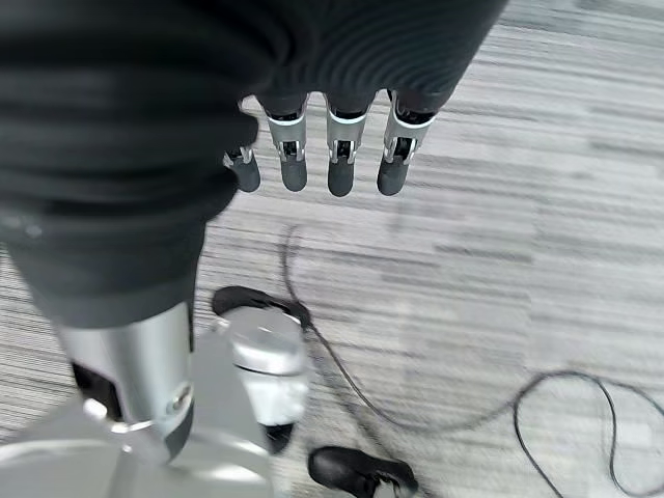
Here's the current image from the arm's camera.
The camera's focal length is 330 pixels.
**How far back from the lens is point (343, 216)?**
61.3 cm

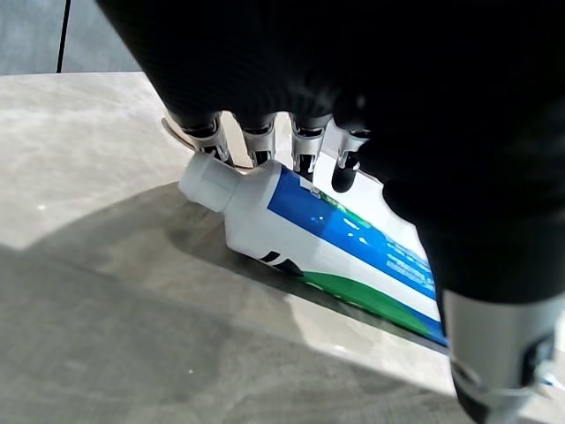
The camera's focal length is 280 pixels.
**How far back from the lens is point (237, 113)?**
8.8 cm

